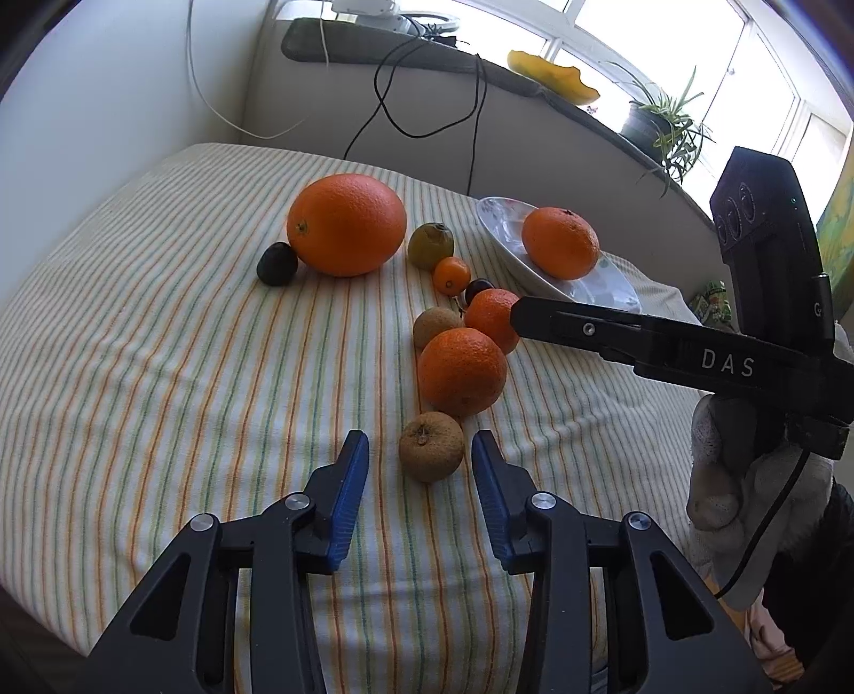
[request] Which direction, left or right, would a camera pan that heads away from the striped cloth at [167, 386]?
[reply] Right
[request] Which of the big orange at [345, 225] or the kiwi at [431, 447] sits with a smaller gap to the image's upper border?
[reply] The big orange
